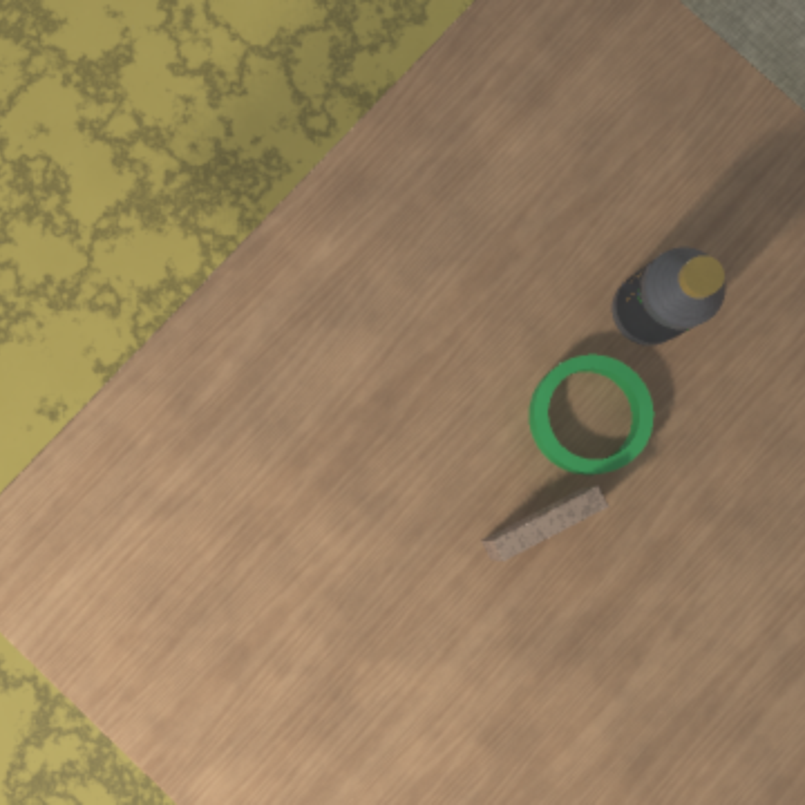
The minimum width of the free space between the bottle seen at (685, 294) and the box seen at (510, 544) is 13.3 cm.
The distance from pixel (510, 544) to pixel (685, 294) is 23.4 cm.
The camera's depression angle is 81°.
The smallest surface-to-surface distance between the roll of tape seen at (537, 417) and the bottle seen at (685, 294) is 2.6 cm.
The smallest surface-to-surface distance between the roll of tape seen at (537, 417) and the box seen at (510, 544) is 1.2 cm.
